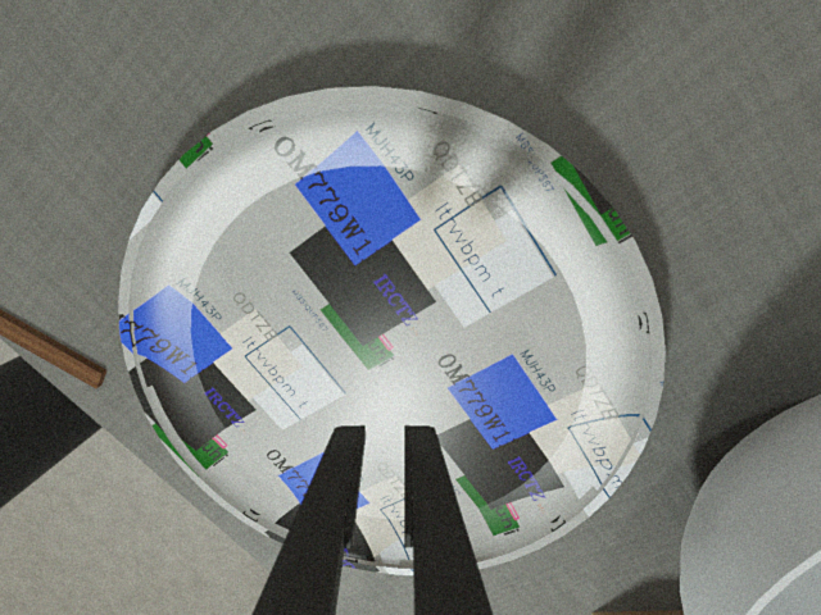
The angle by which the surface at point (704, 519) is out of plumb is 17 degrees.
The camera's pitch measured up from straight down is 23 degrees.
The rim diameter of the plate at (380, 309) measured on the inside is 21.4 centimetres.
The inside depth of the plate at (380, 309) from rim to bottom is 1.2 centimetres.
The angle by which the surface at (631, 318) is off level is 35 degrees.
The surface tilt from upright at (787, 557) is 1 degree.
